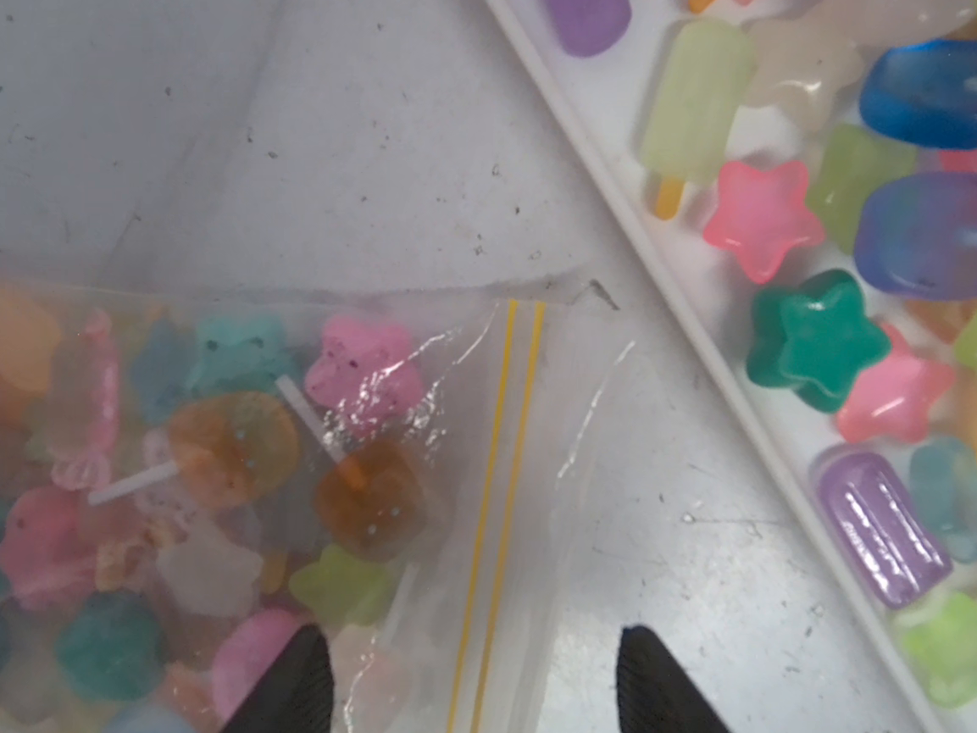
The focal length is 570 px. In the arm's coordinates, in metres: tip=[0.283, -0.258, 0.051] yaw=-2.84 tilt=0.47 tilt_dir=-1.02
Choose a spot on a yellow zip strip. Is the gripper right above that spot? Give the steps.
Yellow zip strip: at (514, 479)
Going straight down, the gripper lands at: (502, 576)
Error right in the image: about 0.003 m
Error up in the image: about 0.020 m
Image right, in the arm's axes = (cos(yaw), sin(yaw)) = (cos(-2.84), sin(-2.84)) = (-0.955, -0.297)
Image up, in the arm's axes = (-sin(yaw), cos(yaw)) = (0.297, -0.955)
Move = error right * image right + error up * image up = 0.003 * (-0.955, -0.297) + 0.020 * (0.297, -0.955) = (0.003, -0.020) m
New position = tip + move = (0.283, -0.258) + (0.003, -0.020) = (0.286, -0.278) m
Length of the move = sqrt(0.003^2 + (-0.020)^2) = 0.02022 m
Lined up (within 0.02 m)? 0.02022 >= 0.02, so no
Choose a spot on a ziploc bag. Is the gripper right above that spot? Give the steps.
Ziploc bag: at (46, 496)
Going straight down, the gripper lands at: (502, 576)
Error right in the image: about -0.094 m
Error up in the image: about 0.019 m
Image right, in the arm's axes = (cos(yaw), sin(yaw)) = (cos(-2.84), sin(-2.84)) = (-0.955, -0.297)
Image up, in the arm's axes = (-sin(yaw), cos(yaw)) = (0.297, -0.955)
Move = error right * image right + error up * image up = -0.094 * (-0.955, -0.297) + 0.019 * (0.297, -0.955) = (0.095, 0.010) m
New position = tip + move = (0.283, -0.258) + (0.095, 0.010) = (0.378, -0.248) m
Length of the move = sqrt(0.095^2 + 0.010^2) = 0.096 m
Lined up (within 0.02 m)? 0.096 >= 0.02, so no
